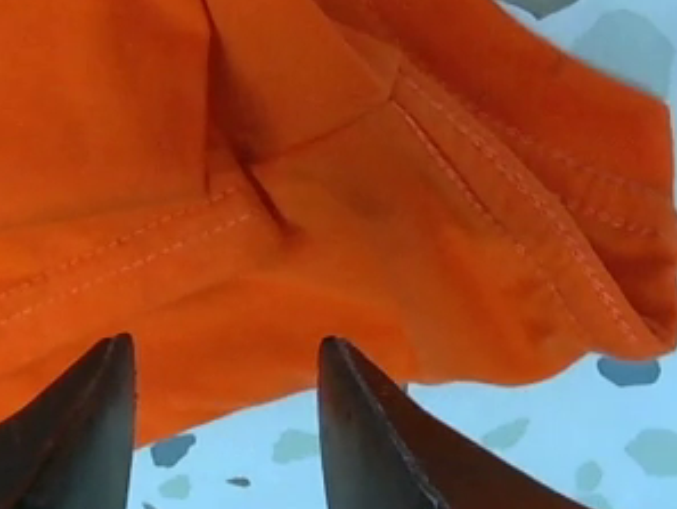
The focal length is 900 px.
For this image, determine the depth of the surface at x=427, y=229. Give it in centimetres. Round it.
Estimated at 17 centimetres.
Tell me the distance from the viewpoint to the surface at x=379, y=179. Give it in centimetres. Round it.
17 centimetres, roughly.
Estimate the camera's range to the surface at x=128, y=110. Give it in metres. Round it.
The surface at x=128, y=110 sits about 0.17 metres away.
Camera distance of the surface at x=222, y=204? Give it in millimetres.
The depth is 181 millimetres.
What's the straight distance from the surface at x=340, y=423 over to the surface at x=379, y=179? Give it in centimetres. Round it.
Around 6 centimetres, point to point.
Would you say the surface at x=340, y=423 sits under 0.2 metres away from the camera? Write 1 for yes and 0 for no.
1
